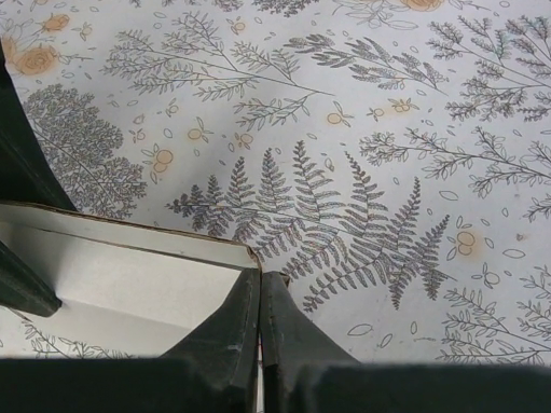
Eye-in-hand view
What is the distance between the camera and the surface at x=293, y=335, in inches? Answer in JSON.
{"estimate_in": 3.5}

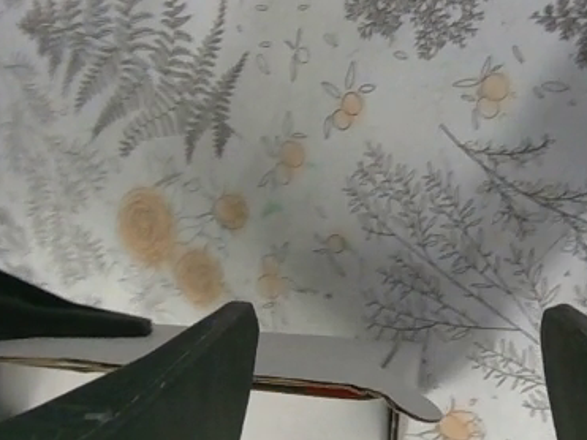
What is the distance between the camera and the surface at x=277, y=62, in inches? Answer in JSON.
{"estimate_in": 11.8}

